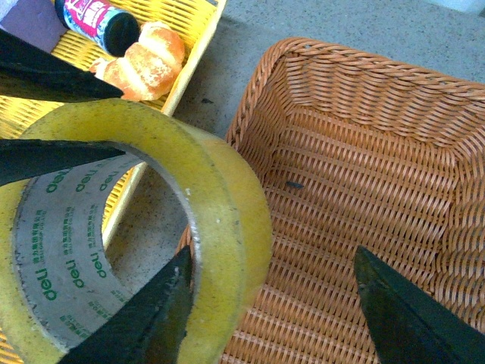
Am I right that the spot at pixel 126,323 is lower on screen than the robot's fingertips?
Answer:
Yes.
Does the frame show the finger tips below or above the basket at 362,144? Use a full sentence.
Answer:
The finger tips appear below the basket at 362,144 in the frame.
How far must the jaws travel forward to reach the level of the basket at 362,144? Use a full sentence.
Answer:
The axial distance from the jaws to the basket at 362,144 is 192 millimeters.
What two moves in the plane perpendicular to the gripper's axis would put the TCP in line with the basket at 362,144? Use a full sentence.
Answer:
To line the gripper up with the basket at 362,144 in its own frame, it should move 105 millimeters right and 40 millimeters down.
